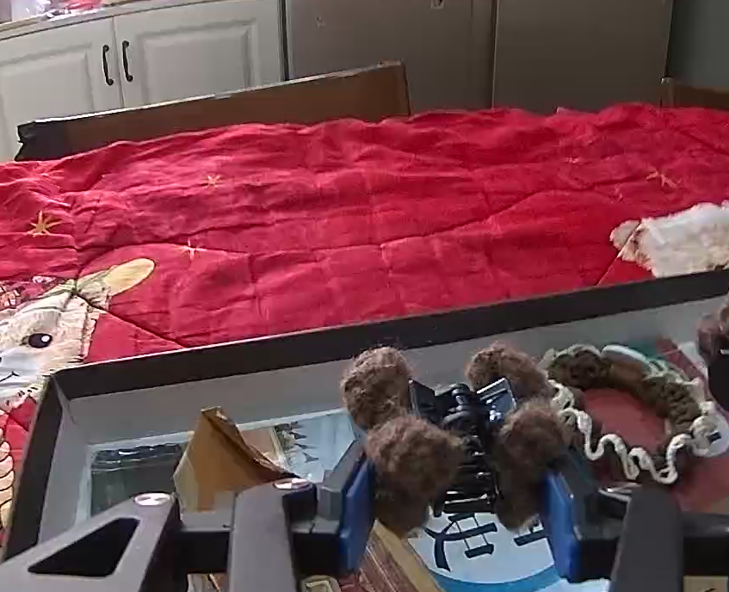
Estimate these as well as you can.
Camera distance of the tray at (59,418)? Estimated at 231 mm.
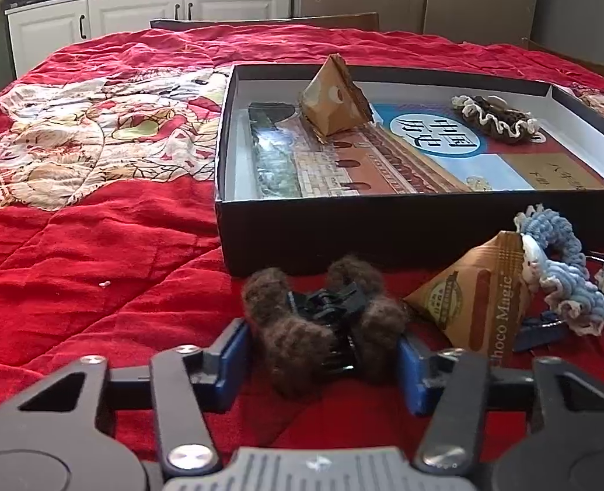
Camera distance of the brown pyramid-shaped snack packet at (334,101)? Estimated at 286 mm.
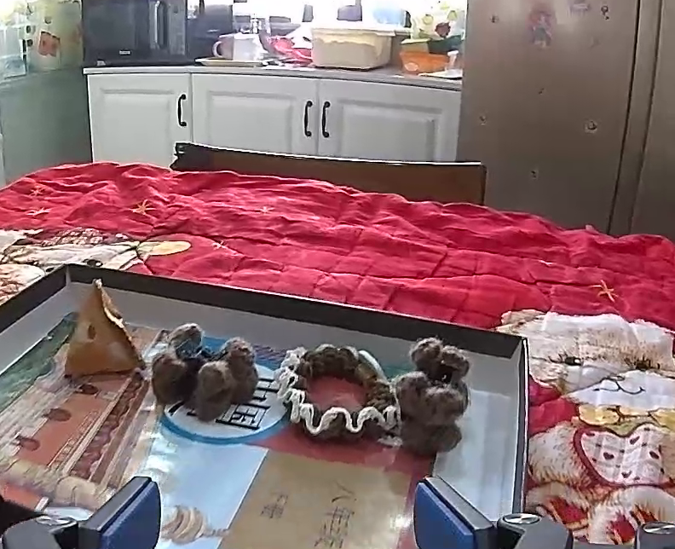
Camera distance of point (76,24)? Estimated at 2179 mm.
